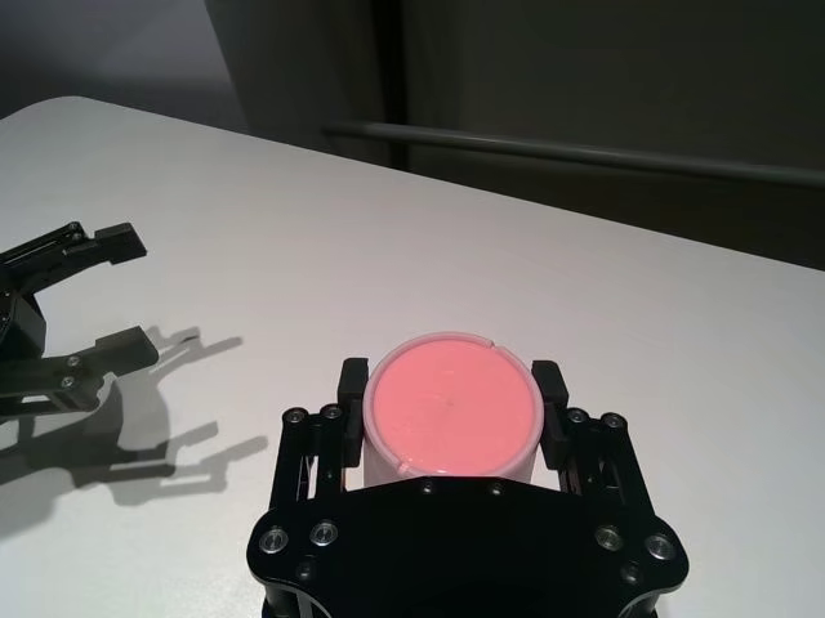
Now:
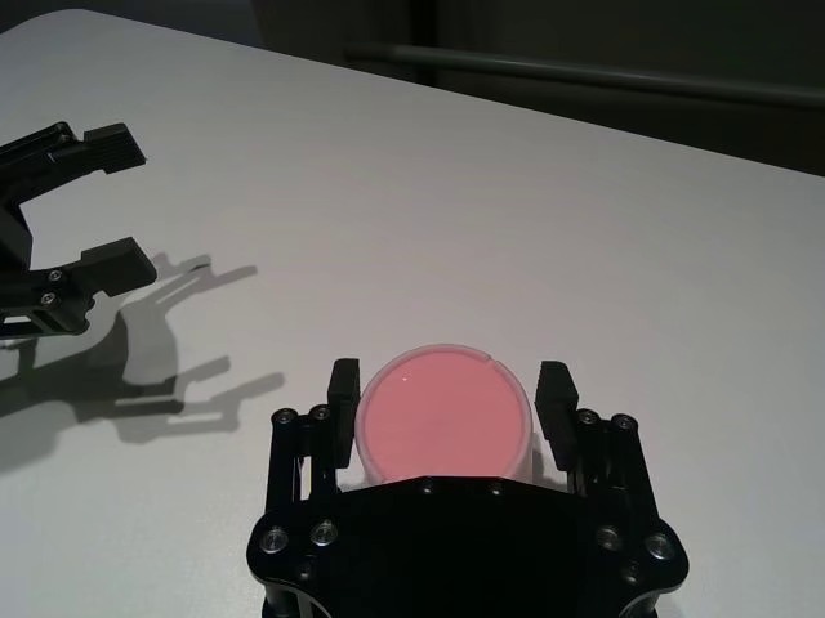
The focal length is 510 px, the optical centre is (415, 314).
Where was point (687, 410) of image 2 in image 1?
hidden
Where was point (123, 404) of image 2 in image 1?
[117, 469]
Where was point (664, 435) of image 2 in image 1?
hidden
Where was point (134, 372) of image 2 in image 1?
[128, 439]
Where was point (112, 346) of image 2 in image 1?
[108, 415]
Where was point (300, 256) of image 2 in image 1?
[282, 328]
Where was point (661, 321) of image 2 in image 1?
[601, 380]
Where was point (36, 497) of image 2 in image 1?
[34, 561]
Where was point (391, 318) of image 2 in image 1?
hidden
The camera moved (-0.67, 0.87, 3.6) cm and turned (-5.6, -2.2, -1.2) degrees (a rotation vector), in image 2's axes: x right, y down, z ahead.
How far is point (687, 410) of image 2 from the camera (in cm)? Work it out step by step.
In image 1: hidden, so can't triangulate
Depth ≈ 23.3 cm
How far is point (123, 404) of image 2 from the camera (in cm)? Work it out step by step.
In image 1: (117, 469)
Lens distortion: small
Without the rotation = (117, 469) rotated by (5.6, 2.2, 1.2) degrees = (147, 408)
Disparity in x = 147 - 123 = 24 px
Pixels from centre = 147 - 415 = -268 px
Depth = (focal length · move right - pixels from centre · move ahead) / disparity = (510 · (-0.67) - (-268) · 3.6) / 24 = (-341.7 - (-964.8)) / 24 = 623.1 / 24 = 26.0 cm
